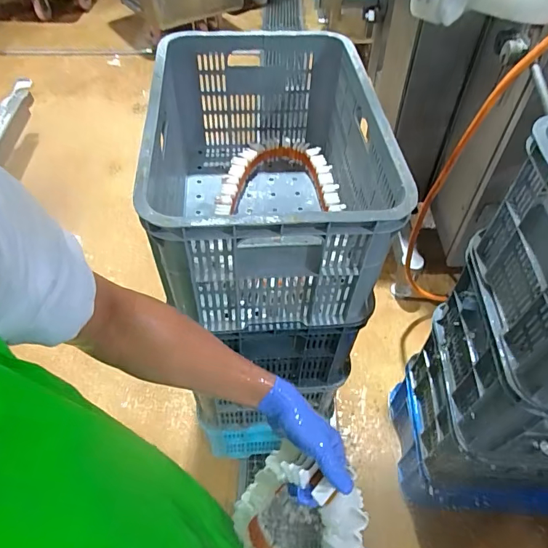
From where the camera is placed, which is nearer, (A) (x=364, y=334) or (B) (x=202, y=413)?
(B) (x=202, y=413)

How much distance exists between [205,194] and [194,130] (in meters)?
0.17

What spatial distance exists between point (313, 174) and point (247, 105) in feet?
0.69

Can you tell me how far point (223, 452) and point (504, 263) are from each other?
1.02 m

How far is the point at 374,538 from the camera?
4.146ft

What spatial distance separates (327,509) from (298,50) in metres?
0.81

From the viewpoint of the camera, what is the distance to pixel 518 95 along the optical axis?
107.1 cm

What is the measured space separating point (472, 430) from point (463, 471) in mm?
327

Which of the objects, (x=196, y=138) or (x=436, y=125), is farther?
(x=436, y=125)

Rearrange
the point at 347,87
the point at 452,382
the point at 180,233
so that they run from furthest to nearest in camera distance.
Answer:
the point at 452,382
the point at 347,87
the point at 180,233

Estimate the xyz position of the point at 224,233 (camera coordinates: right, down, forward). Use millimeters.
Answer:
(-61, -49, 527)

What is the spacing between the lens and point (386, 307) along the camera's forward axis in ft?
5.61

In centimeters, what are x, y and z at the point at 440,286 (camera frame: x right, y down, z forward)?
(72.4, 5.2, 186.7)

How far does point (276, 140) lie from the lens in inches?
39.84

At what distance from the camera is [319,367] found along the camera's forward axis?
0.88 metres

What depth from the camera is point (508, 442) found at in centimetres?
77.6

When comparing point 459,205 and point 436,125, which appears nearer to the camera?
point 459,205

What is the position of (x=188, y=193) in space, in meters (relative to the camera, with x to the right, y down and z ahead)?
(-0.185, -0.174, 0.933)

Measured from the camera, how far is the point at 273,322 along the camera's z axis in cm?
71.5

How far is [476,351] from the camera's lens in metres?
0.82

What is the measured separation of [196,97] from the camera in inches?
36.65

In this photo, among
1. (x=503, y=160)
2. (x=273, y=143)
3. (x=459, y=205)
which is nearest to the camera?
(x=273, y=143)

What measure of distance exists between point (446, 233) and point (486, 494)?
0.81 m
